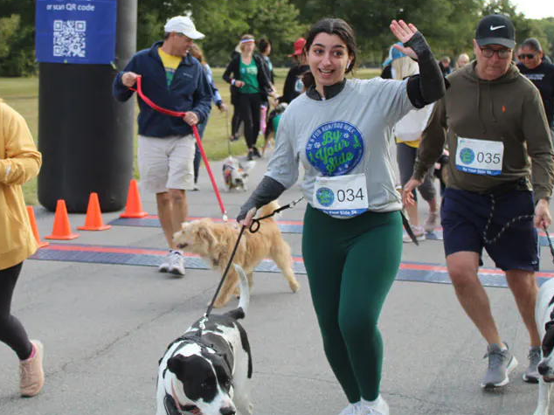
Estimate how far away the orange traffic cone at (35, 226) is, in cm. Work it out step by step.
Opposite edges: (27, 205), (44, 246)
Real span ≈ 41.2 cm
Span in pixels = √((44 − 27)² + (246 − 205)²) = 44 px
Focal length ≈ 910 px
Distance from the camera = focal length × real span ÷ span in pixels = 910 × 41.2 ÷ 44 = 852.1 cm
